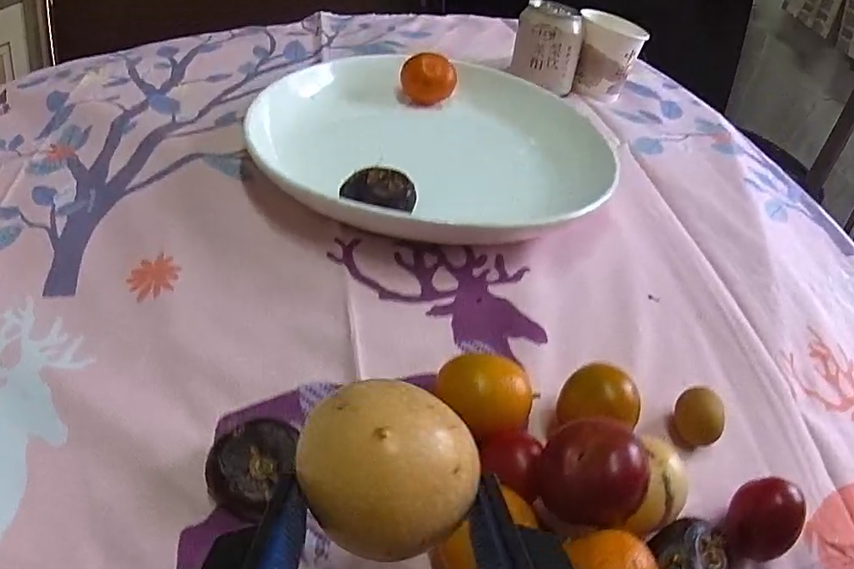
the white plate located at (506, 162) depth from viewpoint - 36 cm
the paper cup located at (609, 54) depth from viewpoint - 42 cm
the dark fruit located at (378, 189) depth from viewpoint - 28 cm
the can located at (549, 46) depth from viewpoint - 42 cm
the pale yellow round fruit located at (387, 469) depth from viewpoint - 10 cm
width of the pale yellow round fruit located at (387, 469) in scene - 4 cm
